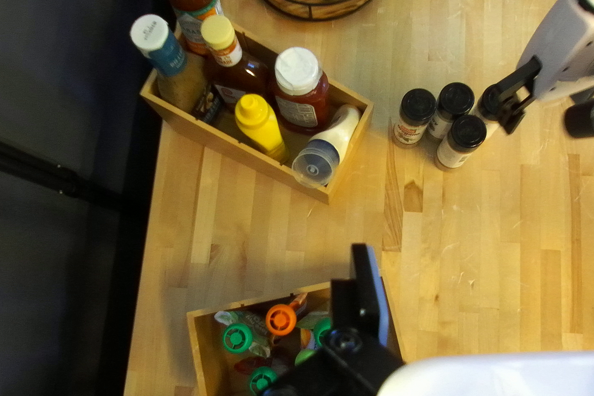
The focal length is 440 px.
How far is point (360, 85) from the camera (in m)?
0.676
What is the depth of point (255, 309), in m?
0.563
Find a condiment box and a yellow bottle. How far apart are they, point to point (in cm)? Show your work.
Condiment box: pixel (221, 137), depth ≈ 57.1 cm
Yellow bottle: pixel (257, 121), depth ≈ 52.2 cm
Offset across the image ≈ 5.4 cm
Depth offset = 57.1 - 52.2 = 4.9 cm
Distance = √(offset across the image² + depth offset²) = √(5.4² + 4.9²) = 7.3 cm
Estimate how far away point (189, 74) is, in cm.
54.2
